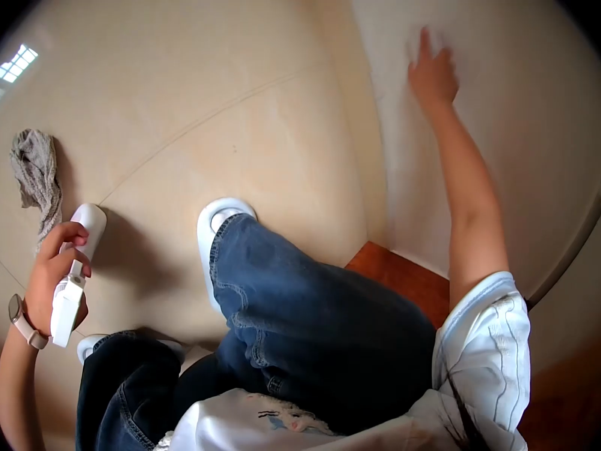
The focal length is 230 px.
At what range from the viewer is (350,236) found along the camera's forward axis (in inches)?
30.20

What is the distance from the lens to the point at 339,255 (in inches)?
30.71

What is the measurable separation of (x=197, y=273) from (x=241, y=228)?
16.4 cm

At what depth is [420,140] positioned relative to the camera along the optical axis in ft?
1.51

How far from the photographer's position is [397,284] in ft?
2.33

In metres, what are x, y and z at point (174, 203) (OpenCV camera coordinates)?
(-0.210, -0.039, 0.342)

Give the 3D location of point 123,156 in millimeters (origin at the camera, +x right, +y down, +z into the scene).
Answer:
(-261, -108, 254)

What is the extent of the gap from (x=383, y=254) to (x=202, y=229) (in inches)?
25.60

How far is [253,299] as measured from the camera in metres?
0.29

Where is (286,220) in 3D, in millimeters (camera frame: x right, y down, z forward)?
(-33, -11, 548)

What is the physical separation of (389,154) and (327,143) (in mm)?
160

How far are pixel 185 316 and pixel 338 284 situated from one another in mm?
380

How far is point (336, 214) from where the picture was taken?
66.4 centimetres

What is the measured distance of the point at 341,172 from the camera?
23.58 inches

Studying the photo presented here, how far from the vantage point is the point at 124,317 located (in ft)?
1.06

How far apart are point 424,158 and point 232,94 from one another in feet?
1.46

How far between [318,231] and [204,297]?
1.164ft

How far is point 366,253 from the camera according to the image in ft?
2.72
